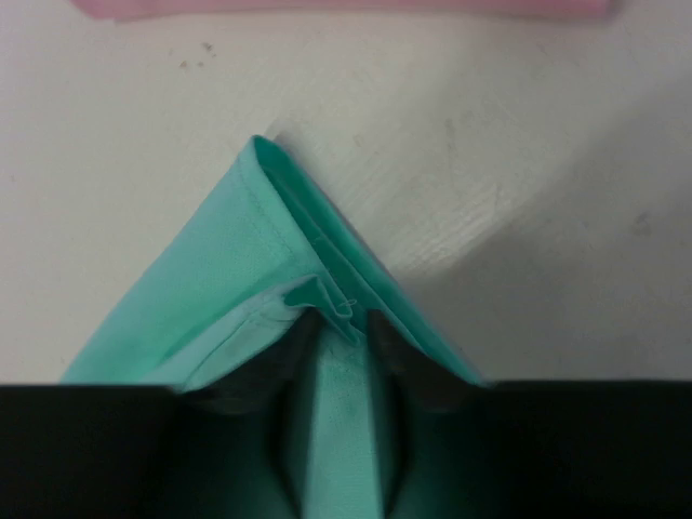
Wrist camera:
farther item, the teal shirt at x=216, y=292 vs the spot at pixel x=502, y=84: the teal shirt at x=216, y=292
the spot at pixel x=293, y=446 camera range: 10.0 cm
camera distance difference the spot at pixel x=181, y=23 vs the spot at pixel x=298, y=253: 2.9 cm
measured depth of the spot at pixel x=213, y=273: 19.8 cm
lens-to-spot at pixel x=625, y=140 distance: 12.0 cm
